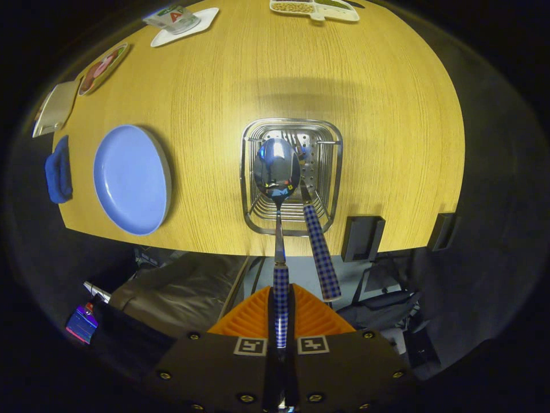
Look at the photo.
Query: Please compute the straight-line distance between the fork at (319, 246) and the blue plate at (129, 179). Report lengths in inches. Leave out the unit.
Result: 13.1
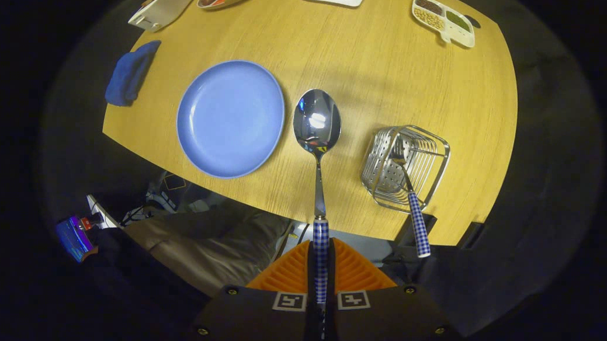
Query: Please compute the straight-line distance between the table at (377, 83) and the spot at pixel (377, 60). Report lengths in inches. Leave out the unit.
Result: 2.0
